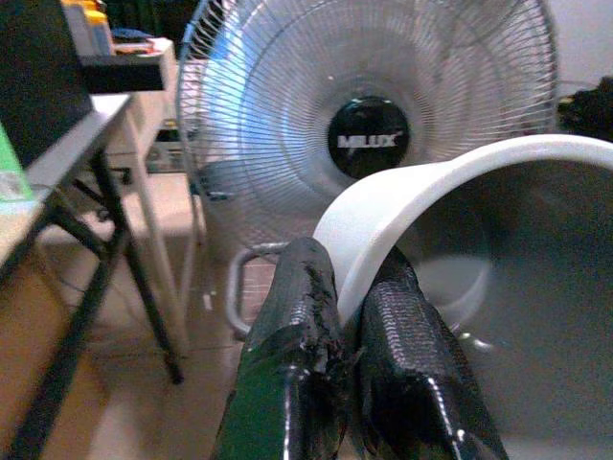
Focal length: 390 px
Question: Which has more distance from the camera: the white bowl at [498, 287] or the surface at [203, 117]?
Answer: the surface at [203, 117]

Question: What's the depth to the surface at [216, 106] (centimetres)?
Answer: 43.9 centimetres

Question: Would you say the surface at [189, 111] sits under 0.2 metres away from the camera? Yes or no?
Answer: no

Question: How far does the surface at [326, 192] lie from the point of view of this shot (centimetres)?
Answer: 45.7 centimetres

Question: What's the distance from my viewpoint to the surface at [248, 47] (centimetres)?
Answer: 40.3 centimetres

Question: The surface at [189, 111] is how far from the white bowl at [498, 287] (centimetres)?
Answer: 40.8 centimetres

